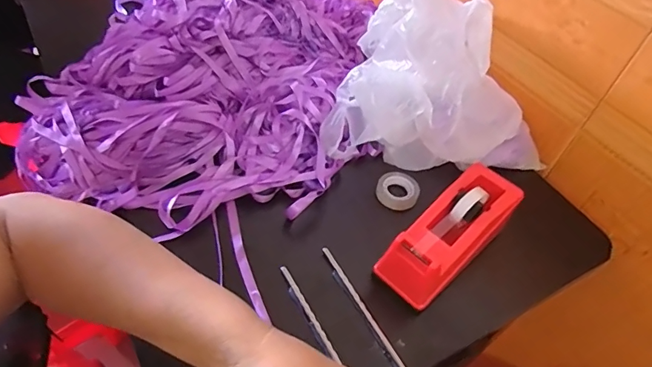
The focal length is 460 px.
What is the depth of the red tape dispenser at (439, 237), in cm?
45.5
